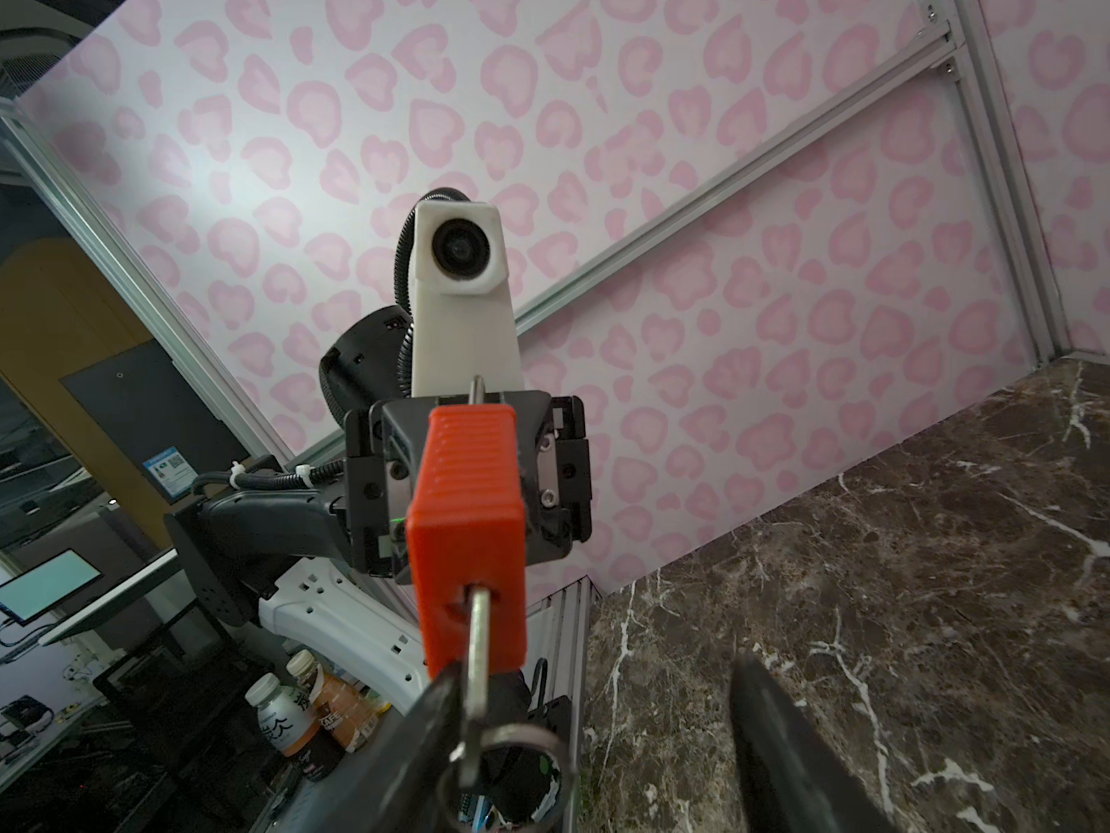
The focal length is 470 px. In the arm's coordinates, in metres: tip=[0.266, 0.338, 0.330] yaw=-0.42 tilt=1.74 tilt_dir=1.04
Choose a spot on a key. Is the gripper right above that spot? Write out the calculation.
Key: pixel (475, 643)
Spot straight below the gripper: (593, 684)
Gap right in the image ~ -0.009 m
Gap up in the image ~ -0.009 m, ignoring height (the point only appears above the landing spot because of the viewpoint)
Image right, in the arm's axes = (cos(yaw), sin(yaw)) = (cos(-0.42), sin(-0.42)) = (0.913, -0.408)
Image up, in the arm's axes = (-sin(yaw), cos(yaw)) = (0.408, 0.913)
Move = gap right * image right + gap up * image up = -0.009 * (0.913, -0.408) + (-0.009) * (0.408, 0.913) = (-0.012, -0.005) m
Goal = tip + move = (0.266, 0.338) + (-0.012, -0.005) = (0.254, 0.333) m
Distance to move = sqrt((-0.012)**2 + (-0.005)**2) = 0.013 m
Lined up (within 0.02 m)? 0.013 < 0.02, so yes
